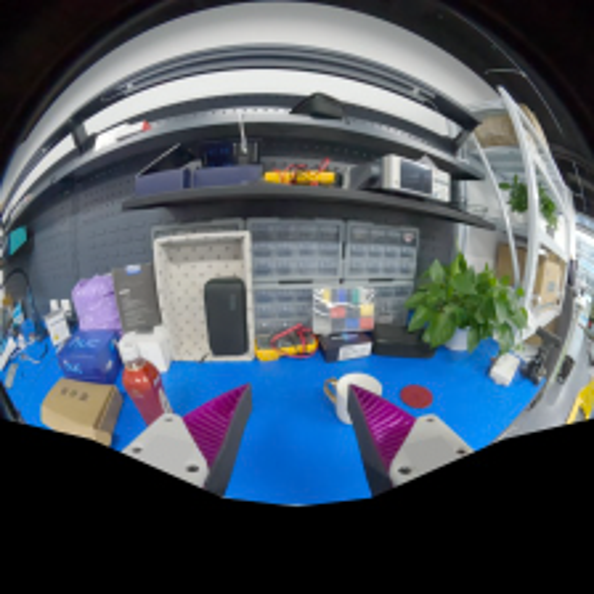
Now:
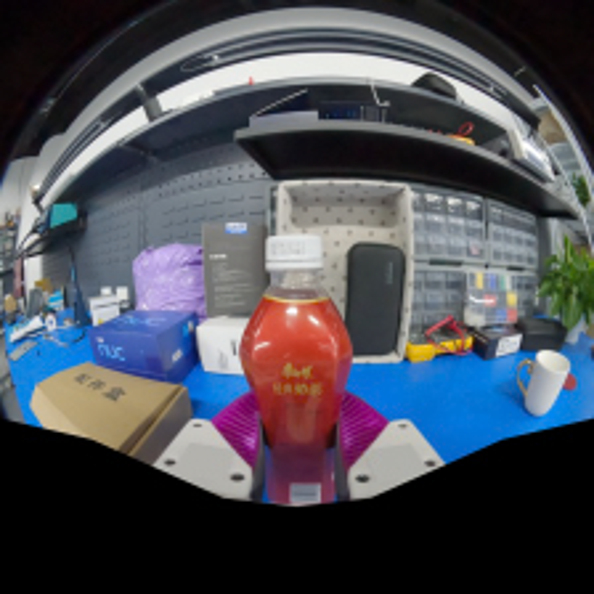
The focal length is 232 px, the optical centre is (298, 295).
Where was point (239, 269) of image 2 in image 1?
[138, 298]
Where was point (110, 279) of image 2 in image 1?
[55, 293]
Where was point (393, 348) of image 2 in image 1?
[245, 351]
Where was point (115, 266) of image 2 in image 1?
[58, 281]
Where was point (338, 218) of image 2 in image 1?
[201, 256]
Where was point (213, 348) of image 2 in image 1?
[129, 356]
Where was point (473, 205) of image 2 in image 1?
[329, 230]
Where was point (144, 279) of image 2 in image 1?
[81, 307]
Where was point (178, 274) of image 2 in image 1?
[102, 302]
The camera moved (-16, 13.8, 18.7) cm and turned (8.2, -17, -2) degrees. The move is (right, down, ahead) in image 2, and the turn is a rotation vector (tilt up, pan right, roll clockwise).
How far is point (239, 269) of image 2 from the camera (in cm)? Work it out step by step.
Same point in image 1: (138, 298)
Lens distortion: too large to triangulate
Estimated depth ≈ 47.1 cm
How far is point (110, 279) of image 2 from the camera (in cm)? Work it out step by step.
Same point in image 1: (55, 293)
Lens distortion: too large to triangulate
Estimated depth ≈ 80.4 cm
